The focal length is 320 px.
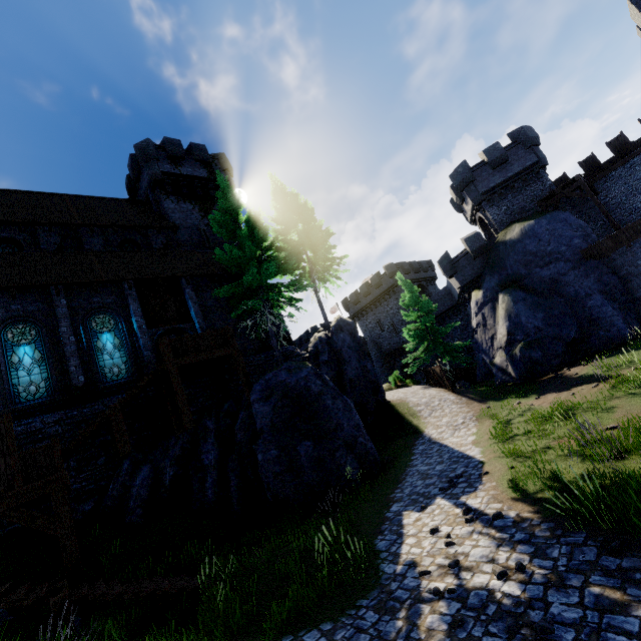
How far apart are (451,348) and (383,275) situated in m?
19.1

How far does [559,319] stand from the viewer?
19.8 meters

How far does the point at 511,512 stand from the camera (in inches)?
280

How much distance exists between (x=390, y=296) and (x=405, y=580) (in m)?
40.5

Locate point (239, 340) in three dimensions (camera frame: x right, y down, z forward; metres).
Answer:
(-4.94, 1.20, 19.66)

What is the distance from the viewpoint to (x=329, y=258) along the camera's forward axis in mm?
22859

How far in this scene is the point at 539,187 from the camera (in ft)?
85.0

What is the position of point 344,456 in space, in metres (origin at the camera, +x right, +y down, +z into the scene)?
(1.05, 6.06, 14.31)

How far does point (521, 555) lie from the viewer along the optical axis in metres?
5.68

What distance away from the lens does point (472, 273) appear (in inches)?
1099

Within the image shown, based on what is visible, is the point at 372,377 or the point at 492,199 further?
the point at 492,199

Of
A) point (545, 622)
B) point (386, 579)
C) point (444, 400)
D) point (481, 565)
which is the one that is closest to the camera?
point (545, 622)

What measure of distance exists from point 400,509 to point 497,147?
94.0 feet

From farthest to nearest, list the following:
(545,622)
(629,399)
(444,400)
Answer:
(444,400) > (629,399) > (545,622)

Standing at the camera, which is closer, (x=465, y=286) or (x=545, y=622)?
(x=545, y=622)

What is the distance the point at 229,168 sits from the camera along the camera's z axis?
96.9 feet

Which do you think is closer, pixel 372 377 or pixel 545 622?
pixel 545 622

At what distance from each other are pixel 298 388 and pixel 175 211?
738 inches

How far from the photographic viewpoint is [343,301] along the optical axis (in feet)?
168

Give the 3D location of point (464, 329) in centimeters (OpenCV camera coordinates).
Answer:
(1780, 105, 3969)

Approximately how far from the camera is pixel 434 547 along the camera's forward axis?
7.10 m

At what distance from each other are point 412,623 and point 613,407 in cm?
965

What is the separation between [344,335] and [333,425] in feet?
23.9
